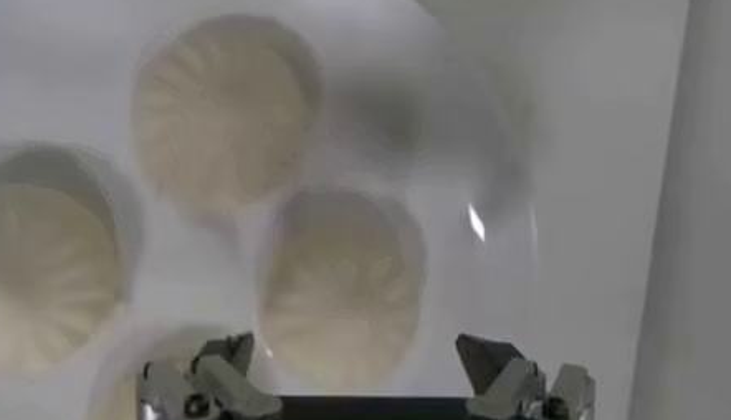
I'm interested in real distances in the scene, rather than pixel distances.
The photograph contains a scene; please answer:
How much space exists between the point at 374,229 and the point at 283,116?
0.240 feet

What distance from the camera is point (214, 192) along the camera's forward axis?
26.0 centimetres

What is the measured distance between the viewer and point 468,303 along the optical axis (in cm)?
30.0

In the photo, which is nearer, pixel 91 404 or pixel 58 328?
pixel 58 328

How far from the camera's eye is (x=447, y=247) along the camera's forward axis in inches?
11.63

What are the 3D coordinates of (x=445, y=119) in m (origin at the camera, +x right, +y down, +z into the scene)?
(0.041, -0.046, 0.287)

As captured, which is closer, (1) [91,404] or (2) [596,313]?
(1) [91,404]

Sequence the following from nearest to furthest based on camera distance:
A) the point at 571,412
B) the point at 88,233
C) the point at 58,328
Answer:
the point at 571,412 < the point at 58,328 < the point at 88,233

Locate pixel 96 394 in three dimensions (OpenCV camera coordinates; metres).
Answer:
(-0.124, 0.085, 0.242)

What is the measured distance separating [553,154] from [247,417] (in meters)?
0.240

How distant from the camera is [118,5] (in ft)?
0.770

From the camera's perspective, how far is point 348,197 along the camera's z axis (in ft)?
0.917

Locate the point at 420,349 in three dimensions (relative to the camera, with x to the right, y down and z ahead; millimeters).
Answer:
(29, 74, 293)

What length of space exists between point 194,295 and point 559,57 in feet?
0.784

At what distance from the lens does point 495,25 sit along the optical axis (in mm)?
307

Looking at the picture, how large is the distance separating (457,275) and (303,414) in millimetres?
157

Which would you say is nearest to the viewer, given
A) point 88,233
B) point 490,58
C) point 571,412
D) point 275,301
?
point 571,412

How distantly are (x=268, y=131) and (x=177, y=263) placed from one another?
0.077 meters

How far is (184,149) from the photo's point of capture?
0.254m

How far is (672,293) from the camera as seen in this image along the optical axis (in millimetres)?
338

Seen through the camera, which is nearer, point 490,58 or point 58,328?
point 58,328

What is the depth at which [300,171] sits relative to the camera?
272mm

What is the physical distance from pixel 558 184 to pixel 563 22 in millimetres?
92
